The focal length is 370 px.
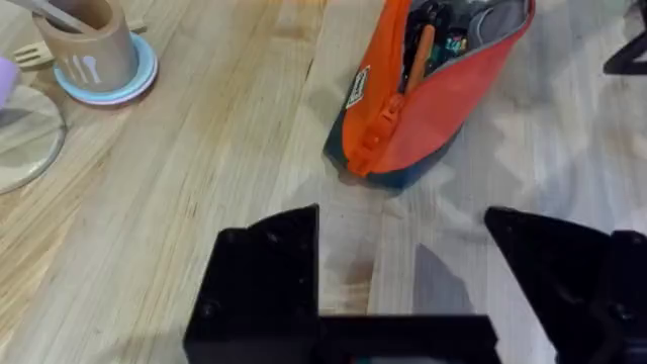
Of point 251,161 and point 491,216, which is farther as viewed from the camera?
point 251,161

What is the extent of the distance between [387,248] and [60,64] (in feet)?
0.96

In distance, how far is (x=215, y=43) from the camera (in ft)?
1.18

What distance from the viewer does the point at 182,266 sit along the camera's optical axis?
270mm

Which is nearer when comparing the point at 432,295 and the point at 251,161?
the point at 432,295

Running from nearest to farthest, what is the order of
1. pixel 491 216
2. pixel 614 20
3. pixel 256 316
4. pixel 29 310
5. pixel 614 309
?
1. pixel 256 316
2. pixel 614 309
3. pixel 491 216
4. pixel 29 310
5. pixel 614 20

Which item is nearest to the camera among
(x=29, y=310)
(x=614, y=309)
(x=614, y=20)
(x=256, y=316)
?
(x=256, y=316)

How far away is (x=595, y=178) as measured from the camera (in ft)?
1.14

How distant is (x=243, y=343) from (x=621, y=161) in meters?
0.41

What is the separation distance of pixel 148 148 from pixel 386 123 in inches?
7.75

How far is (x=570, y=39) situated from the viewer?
0.42 m

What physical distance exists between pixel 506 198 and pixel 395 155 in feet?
0.41

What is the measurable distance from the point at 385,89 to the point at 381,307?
158 mm

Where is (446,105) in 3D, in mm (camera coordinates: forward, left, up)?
(267, -91, 58)

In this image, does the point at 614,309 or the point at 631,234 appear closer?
the point at 614,309

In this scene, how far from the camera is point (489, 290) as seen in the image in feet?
0.95

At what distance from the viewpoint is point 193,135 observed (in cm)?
31.5

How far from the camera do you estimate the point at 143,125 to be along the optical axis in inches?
12.36

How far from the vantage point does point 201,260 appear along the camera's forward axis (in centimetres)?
27.3

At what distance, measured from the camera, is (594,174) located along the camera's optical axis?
1.140 feet

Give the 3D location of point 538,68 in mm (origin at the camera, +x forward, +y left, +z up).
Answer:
(398, -235, 127)

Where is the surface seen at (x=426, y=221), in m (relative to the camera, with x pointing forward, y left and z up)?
(0.307, -0.088, -0.030)
